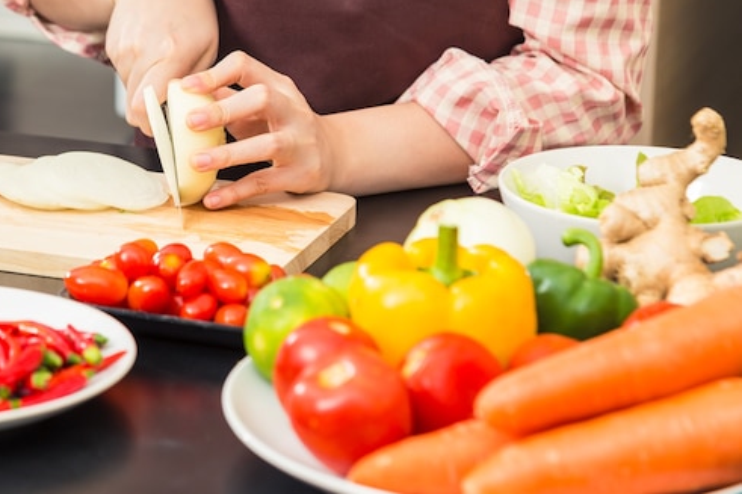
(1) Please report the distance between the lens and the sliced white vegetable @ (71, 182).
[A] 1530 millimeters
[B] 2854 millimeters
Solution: [A] 1530 millimeters
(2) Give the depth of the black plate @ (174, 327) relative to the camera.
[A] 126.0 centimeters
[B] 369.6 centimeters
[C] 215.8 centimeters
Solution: [A] 126.0 centimeters
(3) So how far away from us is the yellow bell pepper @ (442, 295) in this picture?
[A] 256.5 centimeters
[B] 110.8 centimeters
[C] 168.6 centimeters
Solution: [B] 110.8 centimeters
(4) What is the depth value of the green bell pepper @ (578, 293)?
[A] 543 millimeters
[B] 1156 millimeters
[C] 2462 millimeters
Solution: [B] 1156 millimeters
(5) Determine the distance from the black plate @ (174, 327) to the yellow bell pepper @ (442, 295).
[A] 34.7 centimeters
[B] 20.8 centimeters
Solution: [B] 20.8 centimeters
